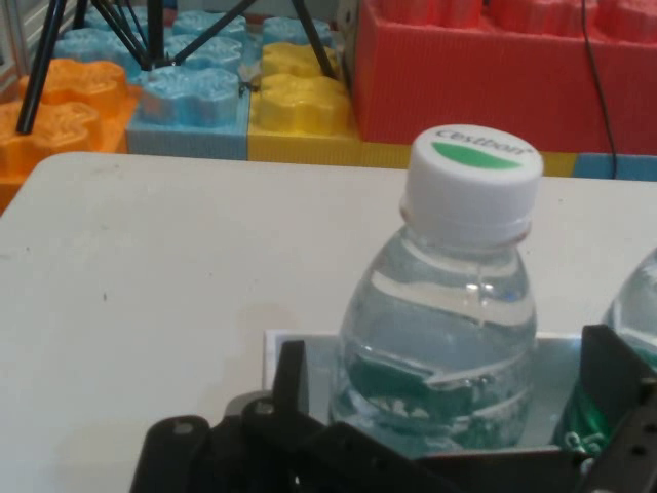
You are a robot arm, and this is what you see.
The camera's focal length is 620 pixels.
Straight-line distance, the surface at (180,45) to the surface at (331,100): 27.9 cm.
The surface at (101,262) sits 40.2 cm from the camera.
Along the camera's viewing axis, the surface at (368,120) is 80.3 cm out.
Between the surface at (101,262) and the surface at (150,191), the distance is 9.3 cm.
